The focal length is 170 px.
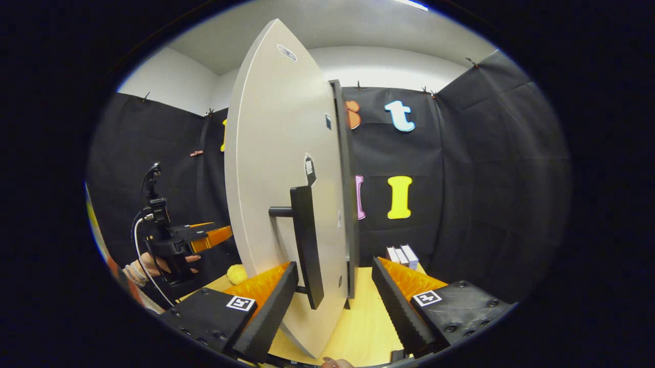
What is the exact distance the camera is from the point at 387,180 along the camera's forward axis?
0.89m

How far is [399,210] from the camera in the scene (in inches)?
35.07

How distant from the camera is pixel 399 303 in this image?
0.218ft

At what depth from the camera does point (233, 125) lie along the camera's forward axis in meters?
0.11

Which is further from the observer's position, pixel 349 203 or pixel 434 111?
pixel 434 111

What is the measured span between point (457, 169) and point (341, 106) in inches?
30.37

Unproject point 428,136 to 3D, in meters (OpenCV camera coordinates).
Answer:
(0.598, -0.350, 0.816)

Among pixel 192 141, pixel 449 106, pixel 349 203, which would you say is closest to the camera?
pixel 349 203

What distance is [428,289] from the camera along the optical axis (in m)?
0.07

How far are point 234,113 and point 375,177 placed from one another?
0.86 m

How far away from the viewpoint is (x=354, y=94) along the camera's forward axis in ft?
2.95

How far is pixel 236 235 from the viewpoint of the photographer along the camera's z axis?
11.3 centimetres

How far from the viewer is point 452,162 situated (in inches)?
29.29

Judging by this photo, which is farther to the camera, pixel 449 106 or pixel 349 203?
pixel 449 106

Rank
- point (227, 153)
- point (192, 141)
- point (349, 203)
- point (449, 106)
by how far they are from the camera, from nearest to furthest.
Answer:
point (227, 153)
point (349, 203)
point (449, 106)
point (192, 141)

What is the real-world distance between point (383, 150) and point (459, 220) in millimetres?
652

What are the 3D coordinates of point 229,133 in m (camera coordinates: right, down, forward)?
(-0.081, -0.051, 0.109)

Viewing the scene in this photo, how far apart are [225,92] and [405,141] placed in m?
1.63

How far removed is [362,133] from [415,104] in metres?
0.45

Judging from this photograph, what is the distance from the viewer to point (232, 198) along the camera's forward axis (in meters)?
0.11

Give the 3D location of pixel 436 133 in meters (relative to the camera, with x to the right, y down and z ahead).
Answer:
(0.660, -0.378, 0.801)

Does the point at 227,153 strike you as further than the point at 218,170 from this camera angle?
No

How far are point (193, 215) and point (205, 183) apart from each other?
266 mm
